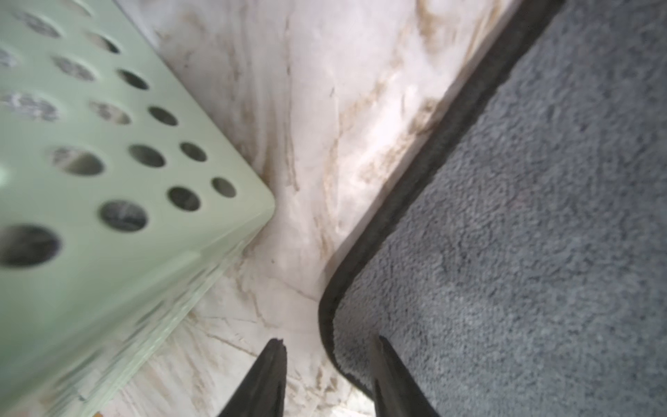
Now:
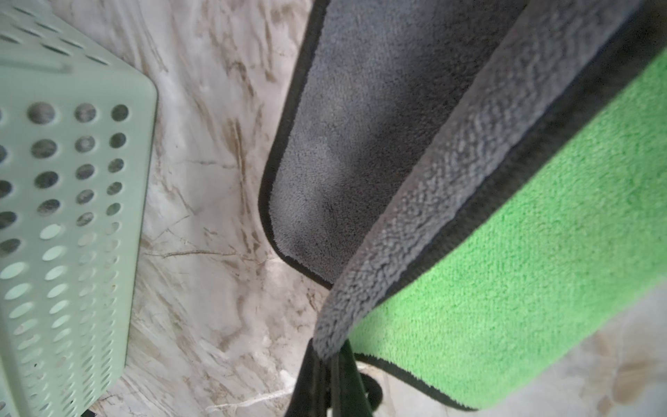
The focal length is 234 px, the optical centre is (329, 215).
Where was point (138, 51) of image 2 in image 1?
[266, 149]
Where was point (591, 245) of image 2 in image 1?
out of view
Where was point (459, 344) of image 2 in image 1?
out of view
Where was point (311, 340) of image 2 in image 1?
moved
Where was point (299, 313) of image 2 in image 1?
out of view
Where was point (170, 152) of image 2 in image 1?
[261, 262]
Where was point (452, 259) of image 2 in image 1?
out of view
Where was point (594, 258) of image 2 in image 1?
out of view
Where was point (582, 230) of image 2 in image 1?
out of view
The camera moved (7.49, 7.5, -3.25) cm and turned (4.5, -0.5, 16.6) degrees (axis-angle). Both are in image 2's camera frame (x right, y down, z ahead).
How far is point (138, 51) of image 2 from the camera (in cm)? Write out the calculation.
Same point in image 1: (266, 149)
Lens distortion: small, but non-square pixels can throw off triangulation
Depth by eye ~ 12.7 cm
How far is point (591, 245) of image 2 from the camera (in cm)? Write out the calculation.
Same point in image 1: out of view, so can't triangulate
Depth by eye ~ 8.5 cm
